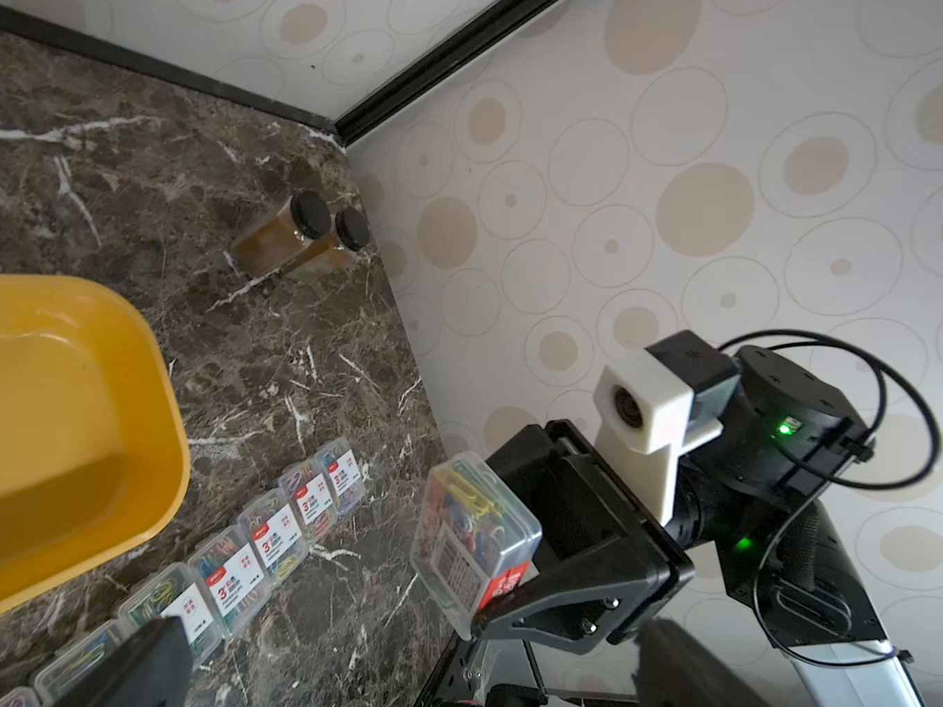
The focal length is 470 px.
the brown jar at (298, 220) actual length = 4.4 inches.
